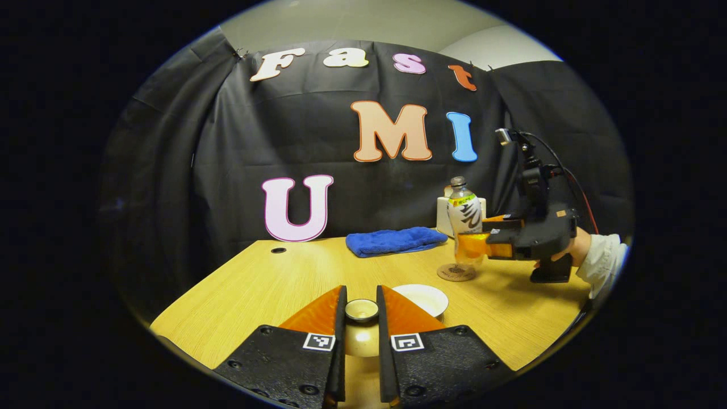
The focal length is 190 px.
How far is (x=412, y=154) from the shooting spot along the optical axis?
30.74 inches

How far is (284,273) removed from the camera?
0.401m

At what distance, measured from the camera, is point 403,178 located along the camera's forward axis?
0.803m

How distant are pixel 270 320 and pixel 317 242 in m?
0.513

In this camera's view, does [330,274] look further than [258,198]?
No

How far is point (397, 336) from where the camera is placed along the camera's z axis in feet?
0.223

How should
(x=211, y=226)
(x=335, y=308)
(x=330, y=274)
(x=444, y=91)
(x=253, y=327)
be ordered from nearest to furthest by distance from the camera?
1. (x=335, y=308)
2. (x=253, y=327)
3. (x=330, y=274)
4. (x=211, y=226)
5. (x=444, y=91)

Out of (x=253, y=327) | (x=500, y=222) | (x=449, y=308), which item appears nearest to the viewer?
(x=253, y=327)

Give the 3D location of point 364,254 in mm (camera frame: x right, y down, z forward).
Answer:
(7, 161, 535)

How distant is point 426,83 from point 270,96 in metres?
0.841

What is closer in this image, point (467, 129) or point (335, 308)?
point (335, 308)

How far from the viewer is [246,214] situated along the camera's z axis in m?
0.723

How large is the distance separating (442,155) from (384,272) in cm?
71.2

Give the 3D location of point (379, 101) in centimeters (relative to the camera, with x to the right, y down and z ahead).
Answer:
(7.7, -57.1, 71.7)

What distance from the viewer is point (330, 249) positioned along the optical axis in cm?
62.5

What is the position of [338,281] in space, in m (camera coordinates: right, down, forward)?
(-0.054, 0.186, 0.375)

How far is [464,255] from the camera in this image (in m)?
0.313

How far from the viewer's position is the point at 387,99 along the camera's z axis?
0.720 meters

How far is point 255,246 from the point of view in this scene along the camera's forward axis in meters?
0.622

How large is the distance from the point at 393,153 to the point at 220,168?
0.815 metres

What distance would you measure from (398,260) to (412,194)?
1.416 ft

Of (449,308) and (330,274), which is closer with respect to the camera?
(449,308)

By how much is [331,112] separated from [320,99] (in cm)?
10.3
